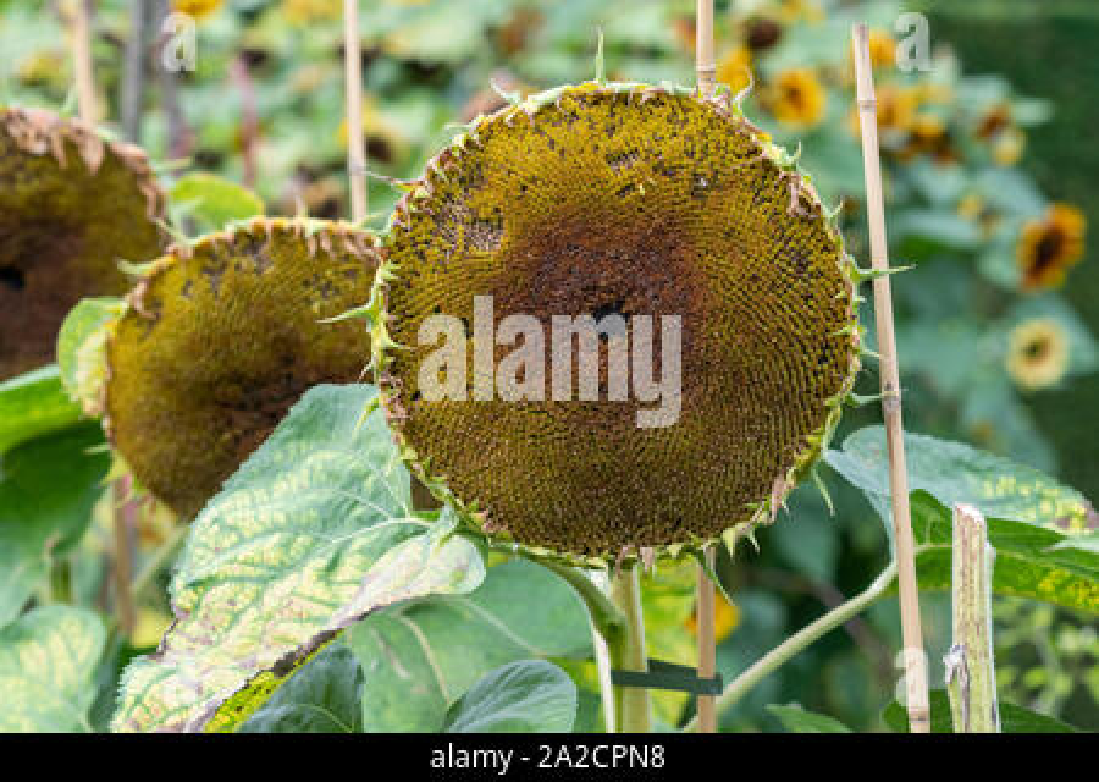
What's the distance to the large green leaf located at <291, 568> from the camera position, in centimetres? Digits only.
125.1
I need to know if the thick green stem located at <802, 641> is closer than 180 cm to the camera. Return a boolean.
true
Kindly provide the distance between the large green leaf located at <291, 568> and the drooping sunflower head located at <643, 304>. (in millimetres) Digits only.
263
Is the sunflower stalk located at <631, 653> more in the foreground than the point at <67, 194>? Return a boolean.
true
